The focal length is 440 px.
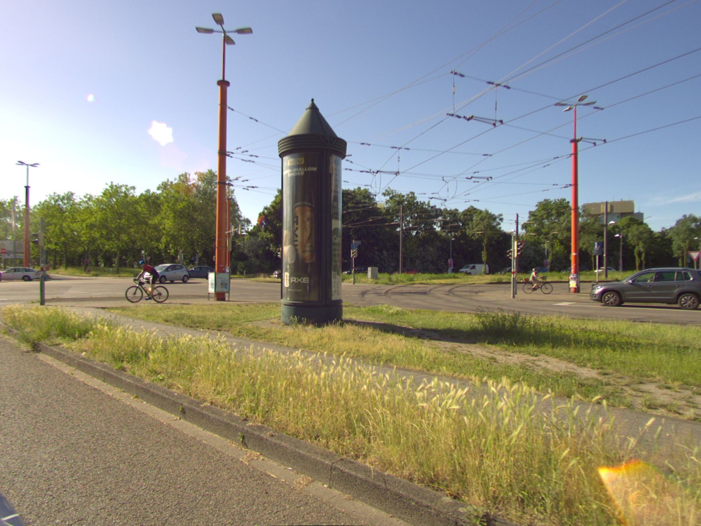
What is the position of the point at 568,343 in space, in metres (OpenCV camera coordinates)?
(3.82, 1.38, 7.99)

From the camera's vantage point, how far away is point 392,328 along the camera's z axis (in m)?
9.79

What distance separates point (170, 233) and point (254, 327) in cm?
6640

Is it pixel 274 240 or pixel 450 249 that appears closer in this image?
pixel 274 240

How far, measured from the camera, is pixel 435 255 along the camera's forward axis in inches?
3029

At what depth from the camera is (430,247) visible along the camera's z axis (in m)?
78.0

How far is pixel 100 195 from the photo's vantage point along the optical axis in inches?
2467

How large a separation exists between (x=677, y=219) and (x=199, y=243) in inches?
2622

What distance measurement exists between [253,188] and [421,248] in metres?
58.3

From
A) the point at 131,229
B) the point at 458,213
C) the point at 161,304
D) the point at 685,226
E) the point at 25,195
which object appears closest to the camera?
the point at 161,304

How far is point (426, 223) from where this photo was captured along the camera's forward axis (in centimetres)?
7803

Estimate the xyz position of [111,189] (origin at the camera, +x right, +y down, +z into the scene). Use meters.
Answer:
(-36.67, -10.91, 64.61)

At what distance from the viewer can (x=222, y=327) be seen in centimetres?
974

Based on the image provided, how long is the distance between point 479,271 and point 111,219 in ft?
185

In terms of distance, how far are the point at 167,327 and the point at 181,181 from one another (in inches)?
2747

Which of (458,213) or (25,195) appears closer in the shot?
(25,195)

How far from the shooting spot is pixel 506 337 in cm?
897

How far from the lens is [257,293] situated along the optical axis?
2691cm

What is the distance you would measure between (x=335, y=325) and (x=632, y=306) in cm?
1581

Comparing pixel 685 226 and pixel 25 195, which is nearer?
pixel 25 195

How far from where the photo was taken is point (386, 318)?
40.1 ft

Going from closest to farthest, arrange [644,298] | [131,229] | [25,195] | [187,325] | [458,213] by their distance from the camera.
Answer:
[187,325]
[644,298]
[25,195]
[131,229]
[458,213]

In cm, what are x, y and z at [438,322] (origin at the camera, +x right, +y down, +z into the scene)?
(220, 145, 1112)
